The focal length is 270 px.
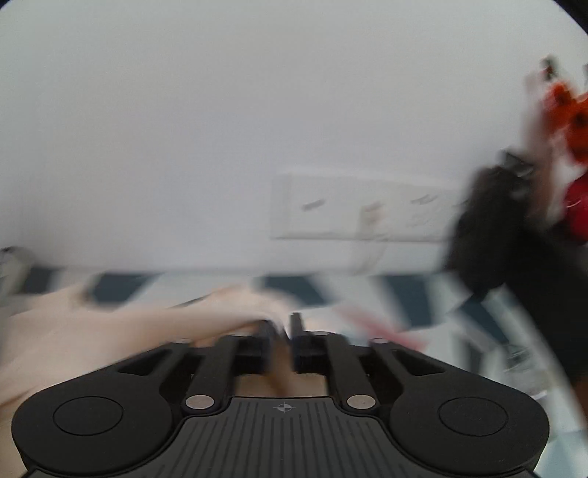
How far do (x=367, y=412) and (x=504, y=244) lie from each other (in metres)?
0.444

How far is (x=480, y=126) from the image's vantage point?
30.7cm

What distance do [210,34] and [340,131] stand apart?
20.7cm

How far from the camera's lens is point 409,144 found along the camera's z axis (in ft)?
1.089

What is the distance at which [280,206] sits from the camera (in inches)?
14.81

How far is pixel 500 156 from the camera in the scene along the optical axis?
0.330 meters

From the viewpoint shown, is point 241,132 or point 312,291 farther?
point 312,291

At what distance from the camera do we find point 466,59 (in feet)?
0.820

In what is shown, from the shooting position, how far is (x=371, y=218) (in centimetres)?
39.4

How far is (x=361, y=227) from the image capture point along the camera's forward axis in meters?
0.401

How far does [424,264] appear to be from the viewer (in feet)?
1.474

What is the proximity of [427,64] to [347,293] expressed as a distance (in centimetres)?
35.3

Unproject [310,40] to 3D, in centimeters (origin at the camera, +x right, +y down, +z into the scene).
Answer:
(3.4, -25.3, 25.3)

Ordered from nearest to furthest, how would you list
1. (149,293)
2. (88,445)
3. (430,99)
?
1. (88,445)
2. (430,99)
3. (149,293)

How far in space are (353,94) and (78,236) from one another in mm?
467

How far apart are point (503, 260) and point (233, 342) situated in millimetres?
473

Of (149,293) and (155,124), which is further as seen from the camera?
(149,293)

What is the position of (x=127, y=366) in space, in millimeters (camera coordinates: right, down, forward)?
(-47, 34, 69)

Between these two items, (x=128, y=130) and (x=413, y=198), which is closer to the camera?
(x=128, y=130)

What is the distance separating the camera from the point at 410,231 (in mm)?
412

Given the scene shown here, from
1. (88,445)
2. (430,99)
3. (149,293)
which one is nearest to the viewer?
(88,445)

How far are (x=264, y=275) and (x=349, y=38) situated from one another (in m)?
0.359

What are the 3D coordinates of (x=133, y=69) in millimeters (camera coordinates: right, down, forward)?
(-188, -234, 252)
